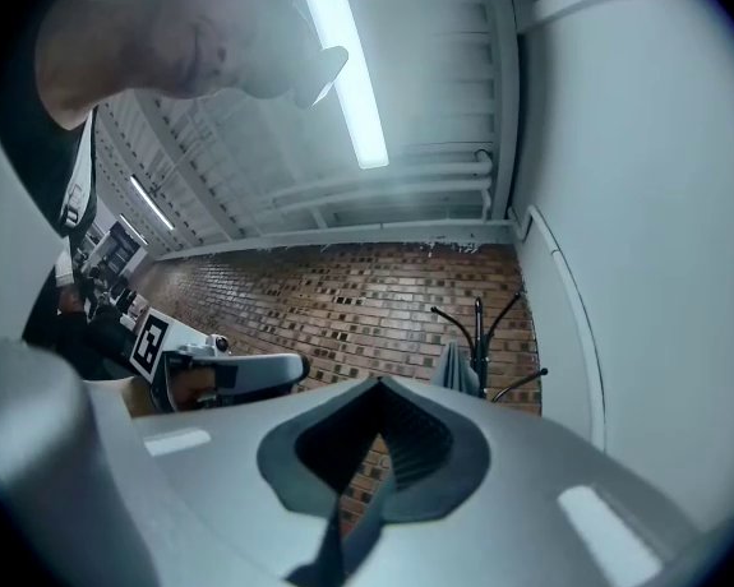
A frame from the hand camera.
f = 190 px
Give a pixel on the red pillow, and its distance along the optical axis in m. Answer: No red pillow in view, so I can't say.
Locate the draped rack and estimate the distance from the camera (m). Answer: (462, 365), 0.37 metres
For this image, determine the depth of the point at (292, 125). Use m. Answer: around 1.23 metres
